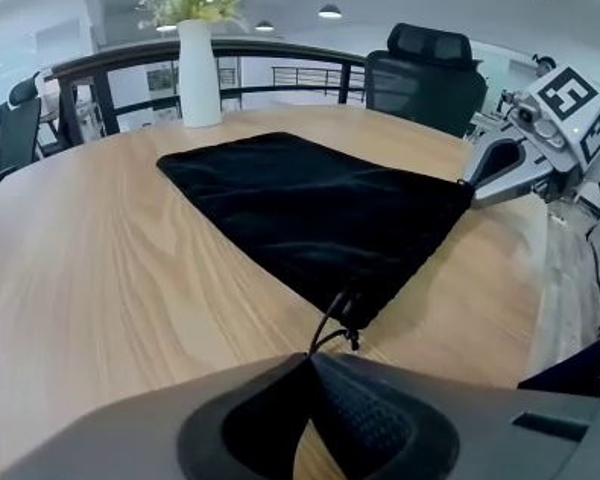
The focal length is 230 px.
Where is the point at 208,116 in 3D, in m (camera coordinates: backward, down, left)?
(-0.475, -0.287, 0.211)

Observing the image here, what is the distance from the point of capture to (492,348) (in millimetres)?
112

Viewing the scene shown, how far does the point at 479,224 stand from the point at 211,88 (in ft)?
1.869

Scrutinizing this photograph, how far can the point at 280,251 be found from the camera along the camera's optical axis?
16.9cm

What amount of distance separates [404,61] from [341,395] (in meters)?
1.147

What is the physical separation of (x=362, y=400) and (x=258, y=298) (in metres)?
0.089

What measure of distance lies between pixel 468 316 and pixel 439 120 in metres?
0.999

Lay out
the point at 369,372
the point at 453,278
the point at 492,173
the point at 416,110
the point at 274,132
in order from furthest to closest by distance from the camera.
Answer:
the point at 416,110 → the point at 274,132 → the point at 492,173 → the point at 453,278 → the point at 369,372

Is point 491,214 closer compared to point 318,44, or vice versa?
point 491,214

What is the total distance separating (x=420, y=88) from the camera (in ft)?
2.600

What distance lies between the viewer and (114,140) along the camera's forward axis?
0.434 meters

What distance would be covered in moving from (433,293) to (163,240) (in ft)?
0.708

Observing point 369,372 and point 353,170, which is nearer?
point 369,372

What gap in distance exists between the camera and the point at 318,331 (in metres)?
0.125

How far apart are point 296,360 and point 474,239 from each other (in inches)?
8.33

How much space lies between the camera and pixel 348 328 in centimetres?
12.8

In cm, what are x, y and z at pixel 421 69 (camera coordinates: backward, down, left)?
(-75.7, -71.3, -50.1)

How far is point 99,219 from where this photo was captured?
198 mm

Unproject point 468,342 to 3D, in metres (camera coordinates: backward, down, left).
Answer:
(-0.117, 0.064, -0.105)

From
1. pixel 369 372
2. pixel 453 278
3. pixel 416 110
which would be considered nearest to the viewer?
pixel 369 372

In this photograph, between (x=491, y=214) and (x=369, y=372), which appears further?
(x=491, y=214)

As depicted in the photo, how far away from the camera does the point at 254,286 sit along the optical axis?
0.485ft

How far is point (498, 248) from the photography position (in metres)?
0.189
